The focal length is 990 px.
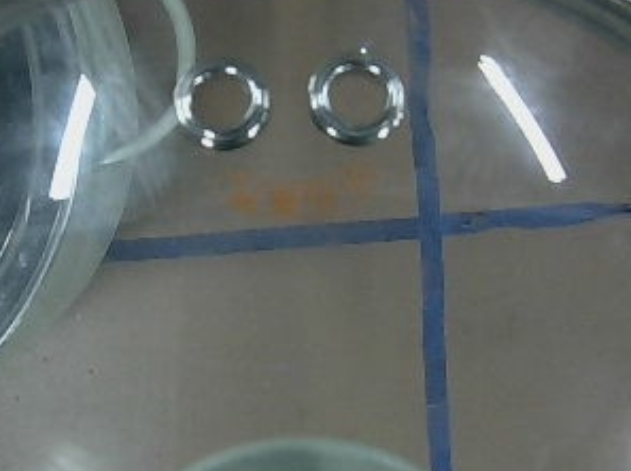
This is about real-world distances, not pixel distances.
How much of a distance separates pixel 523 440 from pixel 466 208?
0.368 feet

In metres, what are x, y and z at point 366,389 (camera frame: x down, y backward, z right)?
(0.072, -0.460, 0.023)

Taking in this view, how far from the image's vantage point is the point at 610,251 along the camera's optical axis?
459 millimetres

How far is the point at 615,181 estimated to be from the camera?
0.449 metres

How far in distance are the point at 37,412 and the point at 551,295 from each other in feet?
0.799

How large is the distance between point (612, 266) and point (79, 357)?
9.71 inches

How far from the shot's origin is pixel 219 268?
44.9cm

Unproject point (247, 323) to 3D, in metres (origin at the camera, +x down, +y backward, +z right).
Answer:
(0.041, -0.453, -0.031)

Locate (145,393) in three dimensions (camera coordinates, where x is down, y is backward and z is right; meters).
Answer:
(0.074, -0.454, -0.079)

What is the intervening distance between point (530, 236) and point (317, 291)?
0.323 ft

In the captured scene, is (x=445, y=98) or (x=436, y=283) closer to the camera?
(x=445, y=98)

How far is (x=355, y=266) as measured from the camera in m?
0.453

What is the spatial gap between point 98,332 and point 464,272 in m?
0.169

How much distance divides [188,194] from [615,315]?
0.661ft

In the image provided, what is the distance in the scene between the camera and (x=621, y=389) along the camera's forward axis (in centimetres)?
46.6

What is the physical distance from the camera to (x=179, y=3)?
0.381m

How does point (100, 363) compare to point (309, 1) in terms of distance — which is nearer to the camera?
point (309, 1)

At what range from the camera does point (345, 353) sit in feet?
1.500

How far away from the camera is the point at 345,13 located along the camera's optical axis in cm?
41.1

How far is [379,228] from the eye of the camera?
0.452 m
